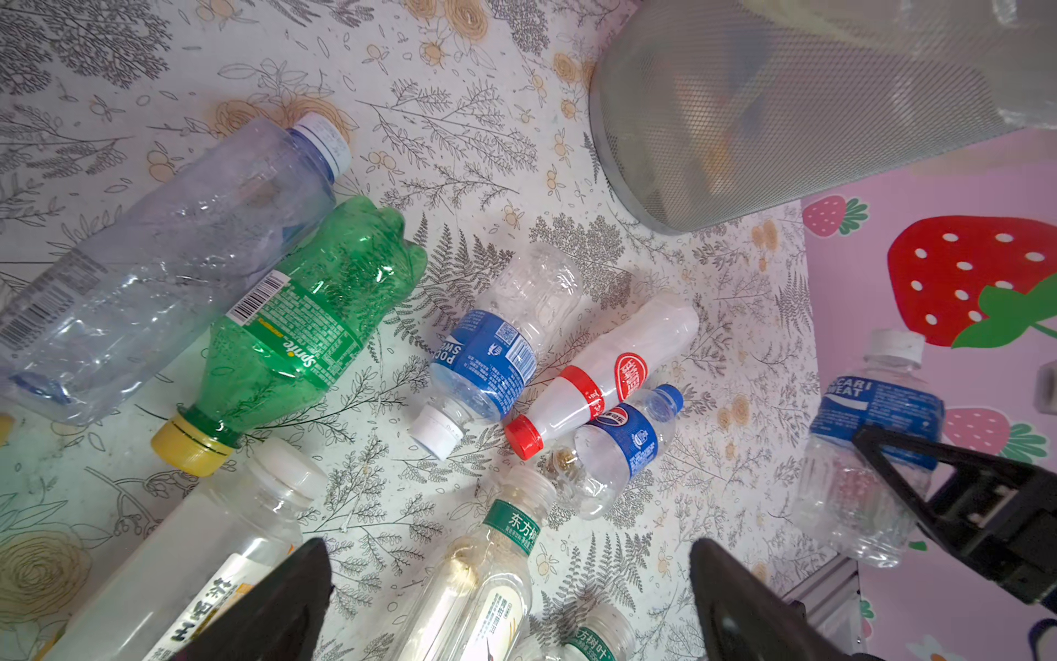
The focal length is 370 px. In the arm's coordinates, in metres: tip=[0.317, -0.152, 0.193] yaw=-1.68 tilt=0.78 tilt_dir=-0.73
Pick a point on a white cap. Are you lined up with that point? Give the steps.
White cap: pixel (437, 432)
Spot straight below the gripper: (373, 463)
Offset right in the picture ≈ 0.029 m
Offset up in the picture ≈ 0.021 m
Picture right, in the arm's axes = (cos(yaw), sin(yaw)) = (cos(-1.68), sin(-1.68)) = (-0.109, -0.994)
Picture up, in the arm's axes = (-sin(yaw), cos(yaw)) = (0.994, -0.109)
Move = offset right × picture right + offset up × picture up = 0.029 × (-0.109, -0.994) + 0.021 × (0.994, -0.109) = (0.018, -0.031) m
Target = tip + move = (0.317, -0.152) + (0.018, -0.031) = (0.335, -0.183) m
Distance to move = √(0.018² + (-0.031)²) = 0.036 m
Lined up (within 0.02 m)? 0.036 ≥ 0.02, so no
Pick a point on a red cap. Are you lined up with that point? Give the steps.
Red cap: pixel (526, 438)
Spot straight below the gripper: (373, 463)
Offset right in the picture ≈ 0.107 m
Offset up in the picture ≈ 0.014 m
Picture right, in the arm's axes = (cos(yaw), sin(yaw)) = (cos(-1.68), sin(-1.68)) = (-0.109, -0.994)
Picture up, in the arm's axes = (-sin(yaw), cos(yaw)) = (0.994, -0.109)
Move = offset right × picture right + offset up × picture up = 0.107 × (-0.109, -0.994) + 0.014 × (0.994, -0.109) = (0.002, -0.108) m
Target = tip + move = (0.317, -0.152) + (0.002, -0.108) = (0.319, -0.260) m
Distance to move = √(0.002² + (-0.108)²) = 0.108 m
Lined up (within 0.02 m)? 0.108 ≥ 0.02, so no
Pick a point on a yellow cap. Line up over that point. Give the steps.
Yellow cap: pixel (194, 443)
Spot straight below the gripper: (373, 463)
Offset right in the picture ≈ -0.088 m
Offset up in the picture ≈ 0.022 m
Picture right, in the arm's axes = (cos(yaw), sin(yaw)) = (cos(-1.68), sin(-1.68)) = (-0.109, -0.994)
Picture up, in the arm's axes = (-sin(yaw), cos(yaw)) = (0.994, -0.109)
Move = offset right × picture right + offset up × picture up = -0.088 × (-0.109, -0.994) + 0.022 × (0.994, -0.109) = (0.031, 0.085) m
Target = tip + move = (0.317, -0.152) + (0.031, 0.085) = (0.348, -0.067) m
Distance to move = √(0.031² + 0.085²) = 0.090 m
Lined up to begin with (within 0.02 m)? 0.090 ≥ 0.02, so no
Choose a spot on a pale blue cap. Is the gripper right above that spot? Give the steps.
Pale blue cap: pixel (324, 145)
Spot straight below the gripper: (373, 463)
Offset right in the picture ≈ -0.044 m
Offset up in the picture ≈ 0.176 m
Picture right, in the arm's axes = (cos(yaw), sin(yaw)) = (cos(-1.68), sin(-1.68)) = (-0.109, -0.994)
Picture up, in the arm's axes = (-sin(yaw), cos(yaw)) = (0.994, -0.109)
Move = offset right × picture right + offset up × picture up = -0.044 × (-0.109, -0.994) + 0.176 × (0.994, -0.109) = (0.180, 0.025) m
Target = tip + move = (0.317, -0.152) + (0.180, 0.025) = (0.497, -0.127) m
Distance to move = √(0.180² + 0.025²) = 0.182 m
Lined up (within 0.02 m)? 0.182 ≥ 0.02, so no
